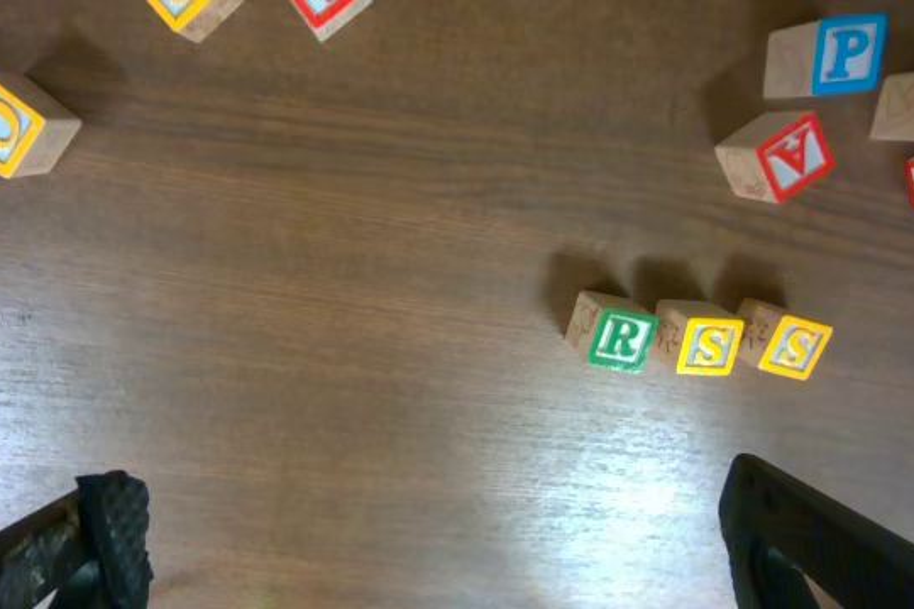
To point the jaws dead-on at the wooden cube at [4, 119], how much should they move horizontally and vertically in the end effector's frame? (in cm) No need to be exact.
Answer: left: 16 and up: 4
How far must I push the gripper forward so the fingertips line up with the wooden cube at [4, 119]? (in cm) No need to be exact. Just the number.
Answer: 15
